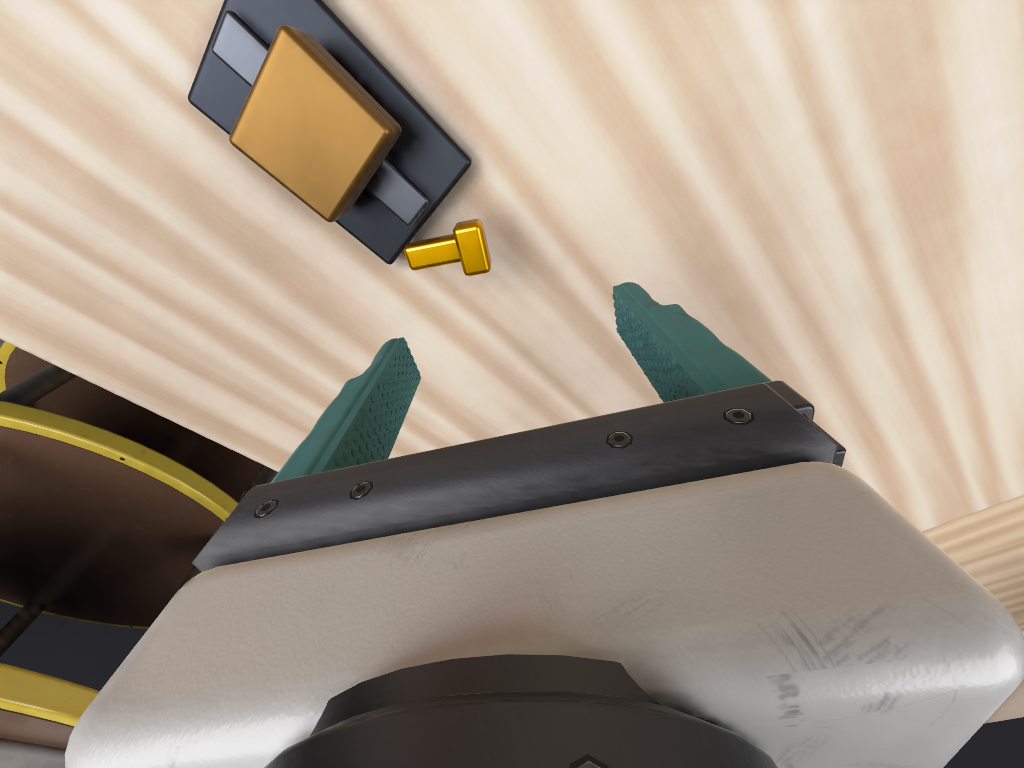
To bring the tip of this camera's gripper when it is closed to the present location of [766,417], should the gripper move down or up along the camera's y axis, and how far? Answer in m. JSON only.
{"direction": "down", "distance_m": 0.030}

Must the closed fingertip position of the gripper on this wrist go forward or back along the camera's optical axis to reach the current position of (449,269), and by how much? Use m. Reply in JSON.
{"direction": "forward", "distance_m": 0.065}

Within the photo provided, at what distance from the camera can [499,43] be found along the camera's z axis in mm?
184

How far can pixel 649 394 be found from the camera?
12.30 inches

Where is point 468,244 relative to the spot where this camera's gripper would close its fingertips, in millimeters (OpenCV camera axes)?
(-22, -47, 7)

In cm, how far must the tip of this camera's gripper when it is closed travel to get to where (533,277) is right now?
8.5

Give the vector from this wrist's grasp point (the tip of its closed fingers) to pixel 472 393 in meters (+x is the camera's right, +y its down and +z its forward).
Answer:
(-0.032, 0.032, 0.126)

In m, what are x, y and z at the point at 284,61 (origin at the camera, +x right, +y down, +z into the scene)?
(-0.093, -0.131, 0.154)

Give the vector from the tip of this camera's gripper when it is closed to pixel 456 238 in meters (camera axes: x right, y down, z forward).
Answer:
(-0.027, -0.049, 0.006)

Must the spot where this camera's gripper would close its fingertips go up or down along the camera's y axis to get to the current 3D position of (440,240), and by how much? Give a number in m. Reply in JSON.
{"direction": "up", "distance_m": 0.052}

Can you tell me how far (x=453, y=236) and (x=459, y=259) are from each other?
12 millimetres

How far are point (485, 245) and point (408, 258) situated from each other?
1.71 inches

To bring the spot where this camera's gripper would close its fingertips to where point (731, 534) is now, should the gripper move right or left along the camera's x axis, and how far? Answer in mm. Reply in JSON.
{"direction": "right", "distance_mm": 28}

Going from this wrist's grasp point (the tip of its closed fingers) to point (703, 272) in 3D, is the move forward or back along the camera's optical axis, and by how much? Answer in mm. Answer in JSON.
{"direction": "forward", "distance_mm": 68}

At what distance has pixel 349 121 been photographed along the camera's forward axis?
6.53 inches

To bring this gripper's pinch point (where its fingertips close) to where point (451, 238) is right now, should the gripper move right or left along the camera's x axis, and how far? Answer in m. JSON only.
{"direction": "left", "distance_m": 0.031}

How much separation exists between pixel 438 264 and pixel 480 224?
3.3cm

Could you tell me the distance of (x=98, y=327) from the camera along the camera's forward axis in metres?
0.273

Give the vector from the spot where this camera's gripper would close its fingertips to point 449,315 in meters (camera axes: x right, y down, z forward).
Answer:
(-0.044, -0.025, 0.085)

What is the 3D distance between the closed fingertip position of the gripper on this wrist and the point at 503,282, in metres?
0.084
